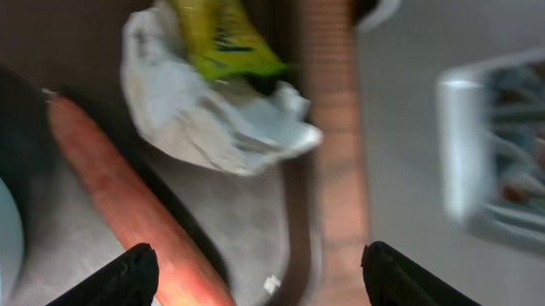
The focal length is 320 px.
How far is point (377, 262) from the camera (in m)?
0.087
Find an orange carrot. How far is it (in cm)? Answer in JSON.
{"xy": [193, 294], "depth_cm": 13.1}
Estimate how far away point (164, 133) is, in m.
0.118
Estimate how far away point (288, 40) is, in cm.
16.5
